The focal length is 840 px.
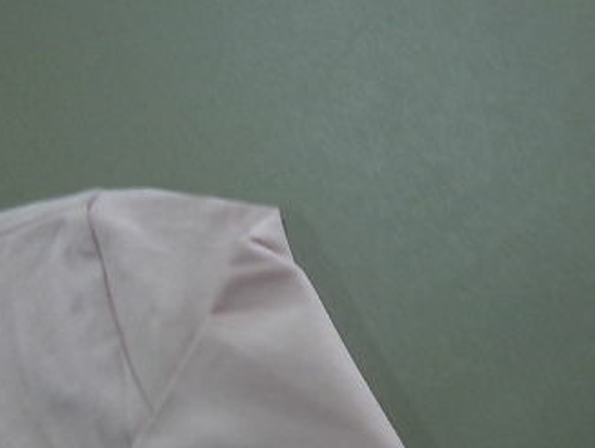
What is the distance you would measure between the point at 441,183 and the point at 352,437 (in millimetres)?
97

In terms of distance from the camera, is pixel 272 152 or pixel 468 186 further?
pixel 272 152

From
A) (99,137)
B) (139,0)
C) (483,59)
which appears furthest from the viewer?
(139,0)

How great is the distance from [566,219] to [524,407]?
0.221 feet

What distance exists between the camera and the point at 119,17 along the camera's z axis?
1.247 feet

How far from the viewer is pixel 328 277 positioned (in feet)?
0.978

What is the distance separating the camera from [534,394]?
260mm

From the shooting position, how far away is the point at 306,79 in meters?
0.339

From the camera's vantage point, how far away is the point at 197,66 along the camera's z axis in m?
0.357

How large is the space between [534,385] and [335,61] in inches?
5.98

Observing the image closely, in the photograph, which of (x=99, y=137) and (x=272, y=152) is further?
(x=99, y=137)

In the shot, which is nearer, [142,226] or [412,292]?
[412,292]

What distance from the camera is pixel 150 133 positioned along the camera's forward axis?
1.143 ft

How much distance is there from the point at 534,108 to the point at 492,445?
125mm

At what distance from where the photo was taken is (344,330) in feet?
0.943

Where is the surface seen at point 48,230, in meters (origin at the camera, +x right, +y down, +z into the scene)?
(-0.096, 0.003, 0.339)

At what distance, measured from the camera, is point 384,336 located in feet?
0.926

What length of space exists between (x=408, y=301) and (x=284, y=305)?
0.044m

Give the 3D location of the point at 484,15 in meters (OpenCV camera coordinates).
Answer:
(0.073, -0.081, 0.329)

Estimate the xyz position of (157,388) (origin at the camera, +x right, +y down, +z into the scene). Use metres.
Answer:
(-0.049, 0.058, 0.297)

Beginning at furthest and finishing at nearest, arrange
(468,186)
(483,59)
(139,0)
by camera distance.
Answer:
(139,0) > (483,59) > (468,186)

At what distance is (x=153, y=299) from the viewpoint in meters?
0.312

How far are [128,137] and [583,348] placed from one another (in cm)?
19.7
